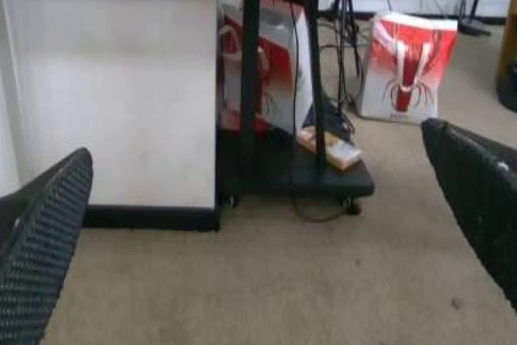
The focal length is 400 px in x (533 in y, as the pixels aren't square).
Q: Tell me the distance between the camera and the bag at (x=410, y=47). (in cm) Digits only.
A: 145
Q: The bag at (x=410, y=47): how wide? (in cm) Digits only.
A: 27
